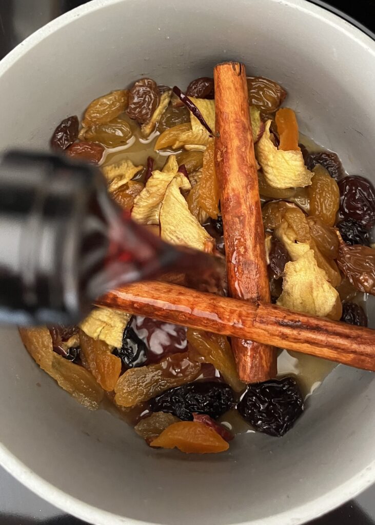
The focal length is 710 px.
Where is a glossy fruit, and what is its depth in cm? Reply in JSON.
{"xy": [155, 379], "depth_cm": 22.9}
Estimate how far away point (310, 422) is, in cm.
22.9
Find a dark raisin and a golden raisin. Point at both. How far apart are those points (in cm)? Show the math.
Dark raisin: at (195, 400), depth ≈ 22.6 cm
Golden raisin: at (324, 196), depth ≈ 24.0 cm
Difference across the image ≈ 8.0 cm
Depth difference = 24.0 - 22.6 = 1.4 cm
Total distance = sqrt(difference across the image^2 + depth difference^2) = sqrt(8.0^2 + 1.4^2) = 8.1 cm
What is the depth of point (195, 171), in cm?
24.2
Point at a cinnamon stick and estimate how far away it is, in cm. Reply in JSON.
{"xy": [240, 211], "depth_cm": 21.7}
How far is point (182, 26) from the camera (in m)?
0.220
